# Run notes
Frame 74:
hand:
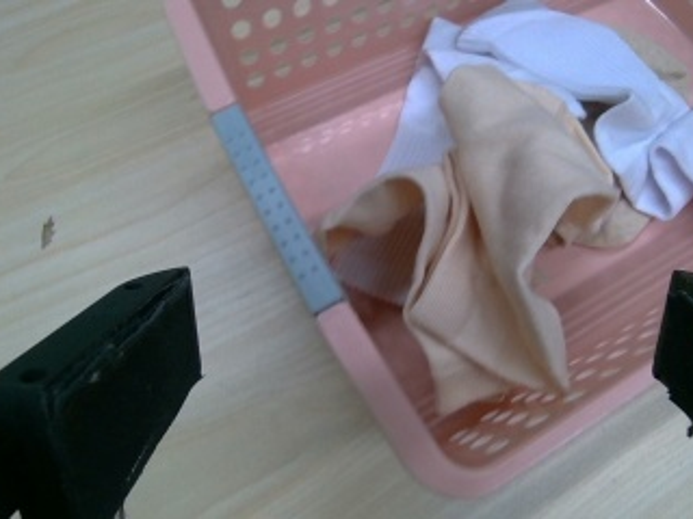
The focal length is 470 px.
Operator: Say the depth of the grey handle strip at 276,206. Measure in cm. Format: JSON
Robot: {"value_cm": 15.2}
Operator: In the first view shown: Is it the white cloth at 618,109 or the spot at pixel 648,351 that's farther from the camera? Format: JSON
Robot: {"value": "white cloth at 618,109"}
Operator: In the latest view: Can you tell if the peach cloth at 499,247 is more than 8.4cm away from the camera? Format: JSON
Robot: {"value": true}
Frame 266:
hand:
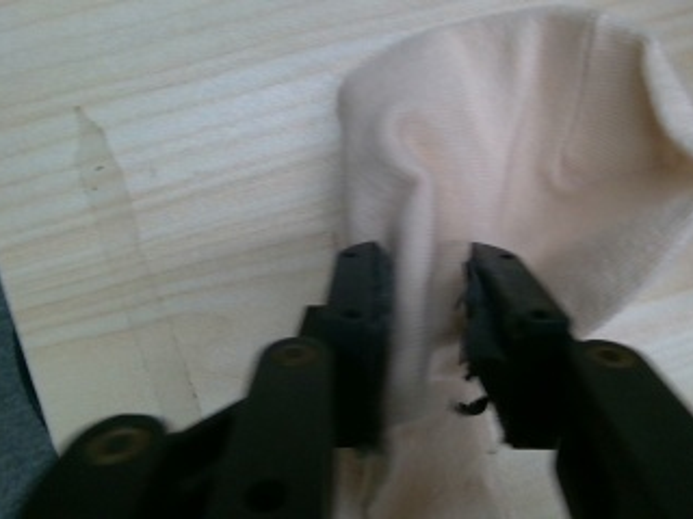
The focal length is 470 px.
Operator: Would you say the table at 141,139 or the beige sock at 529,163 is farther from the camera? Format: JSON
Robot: {"value": "table"}
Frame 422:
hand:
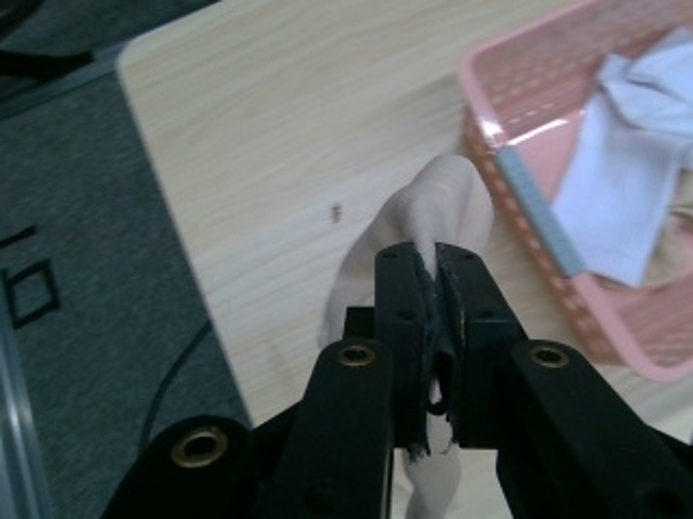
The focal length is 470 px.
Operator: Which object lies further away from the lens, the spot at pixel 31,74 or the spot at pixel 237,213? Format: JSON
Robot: {"value": "spot at pixel 31,74"}
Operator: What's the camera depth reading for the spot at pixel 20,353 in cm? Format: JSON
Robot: {"value_cm": 103.5}
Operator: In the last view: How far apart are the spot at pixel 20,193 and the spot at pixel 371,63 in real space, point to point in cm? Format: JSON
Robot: {"value_cm": 107.7}
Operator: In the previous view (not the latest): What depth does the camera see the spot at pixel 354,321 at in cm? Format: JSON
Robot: {"value_cm": 7.5}
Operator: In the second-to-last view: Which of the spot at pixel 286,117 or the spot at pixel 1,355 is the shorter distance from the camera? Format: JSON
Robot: {"value": "spot at pixel 286,117"}
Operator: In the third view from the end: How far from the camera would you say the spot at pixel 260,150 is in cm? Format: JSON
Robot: {"value_cm": 15.8}
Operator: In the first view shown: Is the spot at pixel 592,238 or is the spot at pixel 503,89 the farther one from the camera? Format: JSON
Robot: {"value": "spot at pixel 592,238"}
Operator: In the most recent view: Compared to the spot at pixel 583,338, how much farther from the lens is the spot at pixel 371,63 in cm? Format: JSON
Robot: {"value_cm": 8.0}
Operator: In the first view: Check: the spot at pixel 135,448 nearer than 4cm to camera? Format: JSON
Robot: {"value": false}
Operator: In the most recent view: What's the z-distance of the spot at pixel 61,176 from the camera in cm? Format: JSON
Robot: {"value_cm": 112.9}
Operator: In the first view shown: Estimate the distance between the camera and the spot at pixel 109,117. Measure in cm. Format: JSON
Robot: {"value_cm": 26.3}
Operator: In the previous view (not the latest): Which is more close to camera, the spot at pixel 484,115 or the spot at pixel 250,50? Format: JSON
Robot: {"value": "spot at pixel 484,115"}
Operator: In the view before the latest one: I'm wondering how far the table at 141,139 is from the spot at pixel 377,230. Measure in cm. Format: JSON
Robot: {"value_cm": 6.6}
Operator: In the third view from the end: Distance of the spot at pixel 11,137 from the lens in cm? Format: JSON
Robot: {"value_cm": 26.0}
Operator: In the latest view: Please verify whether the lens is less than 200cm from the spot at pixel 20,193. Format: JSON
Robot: {"value": true}
